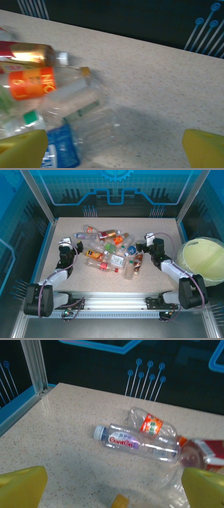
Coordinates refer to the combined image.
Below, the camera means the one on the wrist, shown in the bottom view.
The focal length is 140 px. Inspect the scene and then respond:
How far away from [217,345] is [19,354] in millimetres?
571

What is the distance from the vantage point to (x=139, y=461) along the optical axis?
29.9 centimetres

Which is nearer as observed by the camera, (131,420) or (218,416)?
(131,420)

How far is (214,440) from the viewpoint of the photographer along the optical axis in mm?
283

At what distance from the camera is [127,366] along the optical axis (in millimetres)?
440

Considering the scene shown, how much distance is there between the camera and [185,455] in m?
0.295

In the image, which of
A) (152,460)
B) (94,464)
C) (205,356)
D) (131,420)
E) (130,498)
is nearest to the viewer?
(130,498)

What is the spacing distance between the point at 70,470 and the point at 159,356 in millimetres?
399

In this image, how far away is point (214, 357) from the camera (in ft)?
1.285

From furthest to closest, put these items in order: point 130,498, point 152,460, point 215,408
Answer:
point 215,408 → point 152,460 → point 130,498

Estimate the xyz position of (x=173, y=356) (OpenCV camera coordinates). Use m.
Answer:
(0.184, -0.202, 0.406)

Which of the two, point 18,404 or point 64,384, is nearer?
point 18,404

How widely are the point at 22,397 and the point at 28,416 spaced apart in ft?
0.423

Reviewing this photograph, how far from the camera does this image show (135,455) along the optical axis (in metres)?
0.303

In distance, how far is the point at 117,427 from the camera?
0.955 feet

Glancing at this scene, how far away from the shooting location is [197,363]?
40.7 centimetres

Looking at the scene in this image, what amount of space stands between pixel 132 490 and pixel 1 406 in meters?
0.407

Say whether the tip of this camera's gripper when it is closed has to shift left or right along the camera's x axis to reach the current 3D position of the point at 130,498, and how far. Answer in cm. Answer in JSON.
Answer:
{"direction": "right", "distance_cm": 3.2}

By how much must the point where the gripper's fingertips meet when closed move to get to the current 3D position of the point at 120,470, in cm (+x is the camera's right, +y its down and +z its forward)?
(1.7, 6.1, 18.2)

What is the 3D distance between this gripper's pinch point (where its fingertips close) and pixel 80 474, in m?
0.187

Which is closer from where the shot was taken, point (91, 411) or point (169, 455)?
point (169, 455)

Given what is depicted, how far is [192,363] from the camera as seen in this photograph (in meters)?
0.410

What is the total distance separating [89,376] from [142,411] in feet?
0.821

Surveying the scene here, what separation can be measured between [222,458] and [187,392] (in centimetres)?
27.9

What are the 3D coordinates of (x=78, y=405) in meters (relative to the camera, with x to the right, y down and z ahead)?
(-0.103, -0.056, 0.420)

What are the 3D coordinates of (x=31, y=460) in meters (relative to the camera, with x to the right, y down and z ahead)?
(-0.159, 0.072, 0.266)

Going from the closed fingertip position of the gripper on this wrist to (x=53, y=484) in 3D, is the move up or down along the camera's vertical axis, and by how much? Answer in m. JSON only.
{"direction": "down", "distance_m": 0.073}
